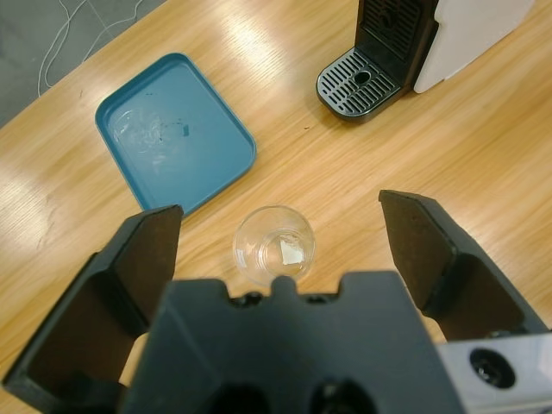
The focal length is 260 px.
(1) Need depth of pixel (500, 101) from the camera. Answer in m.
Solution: Around 0.297 m.
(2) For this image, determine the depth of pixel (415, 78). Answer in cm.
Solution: Approximately 28.9 cm.
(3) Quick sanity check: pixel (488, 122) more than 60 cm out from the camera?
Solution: No
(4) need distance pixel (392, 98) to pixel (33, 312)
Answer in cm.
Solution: ~53.8 cm
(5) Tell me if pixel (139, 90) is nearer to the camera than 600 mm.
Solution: Yes
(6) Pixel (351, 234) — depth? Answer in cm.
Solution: Its depth is about 29.1 cm.
